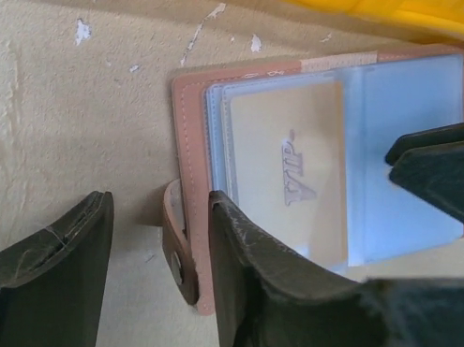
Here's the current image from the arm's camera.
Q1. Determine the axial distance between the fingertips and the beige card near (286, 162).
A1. 0.031 m

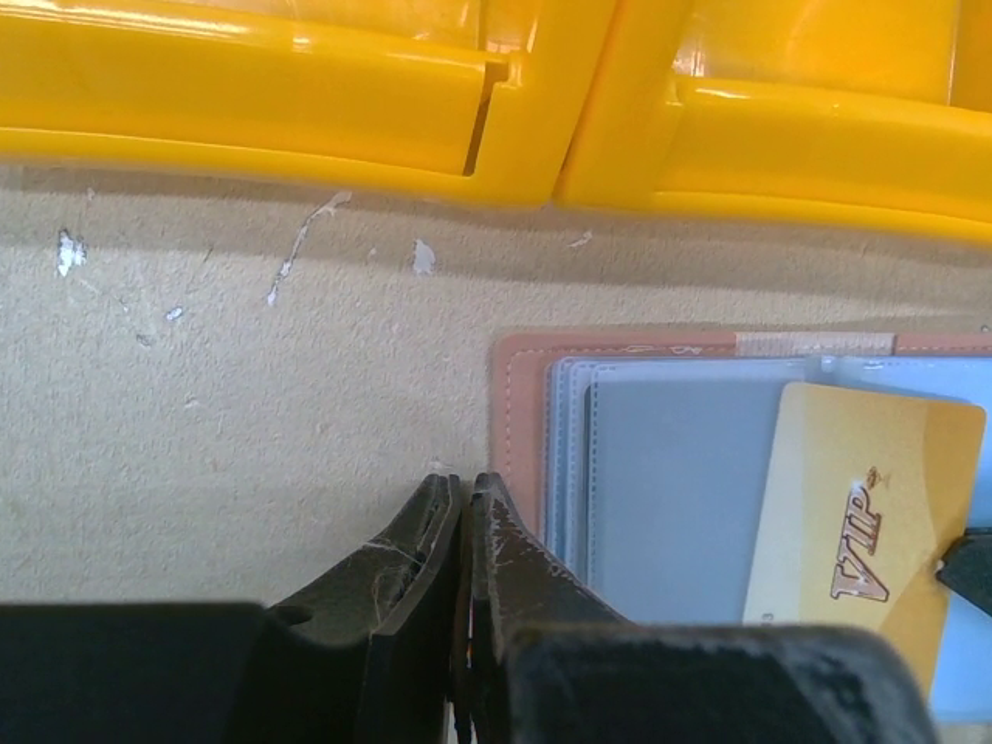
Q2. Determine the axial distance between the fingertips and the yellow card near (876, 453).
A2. 0.012 m

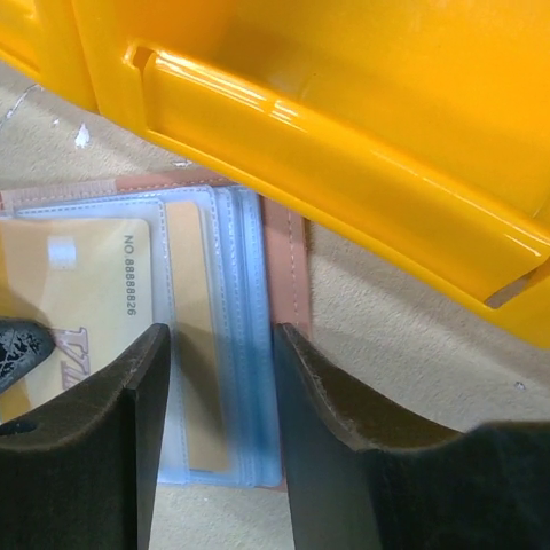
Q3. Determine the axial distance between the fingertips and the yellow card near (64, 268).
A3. 0.022 m

